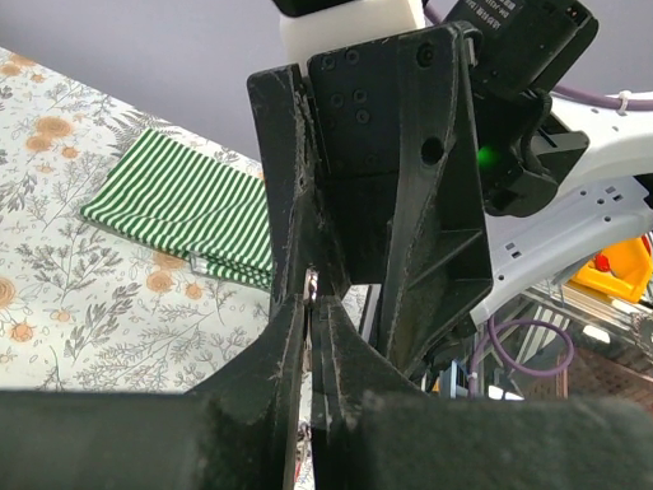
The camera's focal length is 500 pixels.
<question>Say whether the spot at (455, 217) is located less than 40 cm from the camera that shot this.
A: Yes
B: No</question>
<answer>A</answer>
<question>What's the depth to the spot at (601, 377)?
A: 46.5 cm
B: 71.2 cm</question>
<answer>B</answer>
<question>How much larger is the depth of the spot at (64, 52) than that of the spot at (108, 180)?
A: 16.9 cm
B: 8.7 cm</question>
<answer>A</answer>
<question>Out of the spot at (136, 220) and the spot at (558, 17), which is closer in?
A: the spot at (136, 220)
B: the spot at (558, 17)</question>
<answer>B</answer>
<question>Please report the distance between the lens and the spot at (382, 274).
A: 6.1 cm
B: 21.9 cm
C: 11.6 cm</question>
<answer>B</answer>
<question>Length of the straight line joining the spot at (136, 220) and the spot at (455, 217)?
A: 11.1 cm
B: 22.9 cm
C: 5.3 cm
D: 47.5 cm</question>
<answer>D</answer>
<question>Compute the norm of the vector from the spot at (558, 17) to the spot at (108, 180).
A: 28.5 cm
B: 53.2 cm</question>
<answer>B</answer>
